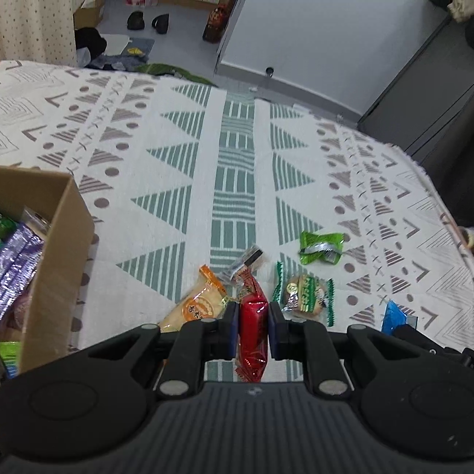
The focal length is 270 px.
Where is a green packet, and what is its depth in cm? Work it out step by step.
Position in the image: (320, 248)
Endpoints: (300, 247), (342, 249)
Apparent span = sqrt((342 - 300)^2 + (249 - 247)^2) = 42 px
True span ≈ 5.5 cm
Depth = focal length * true span / apparent span = 270 * 5.5 / 42 = 35.4 cm
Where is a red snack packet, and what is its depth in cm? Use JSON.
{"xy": [252, 328], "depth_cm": 12.8}
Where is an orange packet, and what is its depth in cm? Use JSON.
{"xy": [198, 304], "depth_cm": 24.6}
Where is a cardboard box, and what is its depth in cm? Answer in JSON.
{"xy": [56, 255], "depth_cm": 15.9}
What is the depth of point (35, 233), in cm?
19.9
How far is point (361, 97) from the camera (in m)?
1.348
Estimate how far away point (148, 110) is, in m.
0.363
